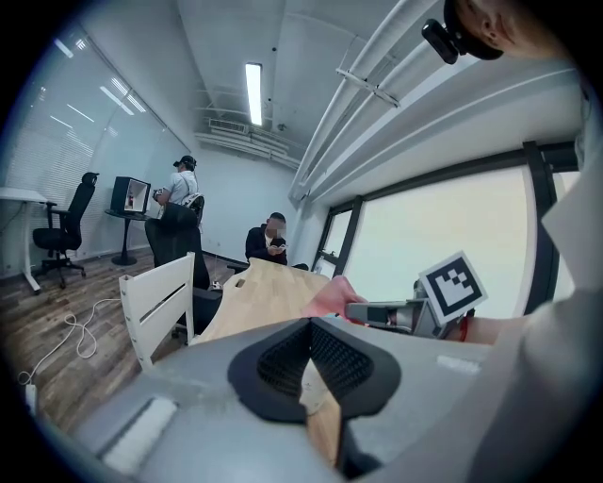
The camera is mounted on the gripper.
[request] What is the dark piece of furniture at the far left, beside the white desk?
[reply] A black office chair
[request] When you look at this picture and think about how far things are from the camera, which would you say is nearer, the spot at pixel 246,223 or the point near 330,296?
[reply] point near 330,296
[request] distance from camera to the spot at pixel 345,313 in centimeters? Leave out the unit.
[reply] 22.3
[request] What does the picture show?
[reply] A fisheye view of an office-like room with a wooden table, chairs, large windows and a few people, with a black gripper in the foreground and another handheld device bearing a square black-and-white marker.
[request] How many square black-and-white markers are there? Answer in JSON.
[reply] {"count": 1}
